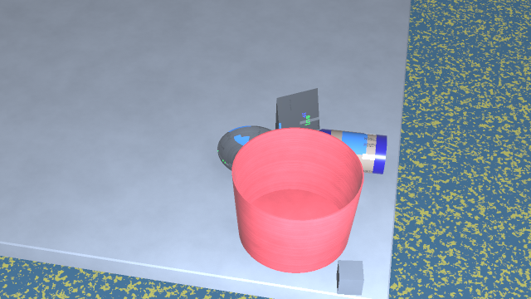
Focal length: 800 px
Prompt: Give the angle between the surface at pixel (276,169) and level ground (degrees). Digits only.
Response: 85

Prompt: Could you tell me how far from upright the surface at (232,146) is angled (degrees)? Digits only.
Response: 52

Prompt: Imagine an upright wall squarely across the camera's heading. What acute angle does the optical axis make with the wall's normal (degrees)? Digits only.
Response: 43

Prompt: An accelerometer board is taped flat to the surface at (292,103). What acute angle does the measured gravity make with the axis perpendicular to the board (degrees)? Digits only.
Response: 74

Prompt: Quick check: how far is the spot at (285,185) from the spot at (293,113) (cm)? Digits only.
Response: 13

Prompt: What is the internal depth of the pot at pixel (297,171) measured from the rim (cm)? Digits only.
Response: 11

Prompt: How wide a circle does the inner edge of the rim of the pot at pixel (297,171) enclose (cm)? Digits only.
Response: 16

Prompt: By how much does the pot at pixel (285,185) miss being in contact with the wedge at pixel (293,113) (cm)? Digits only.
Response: 10

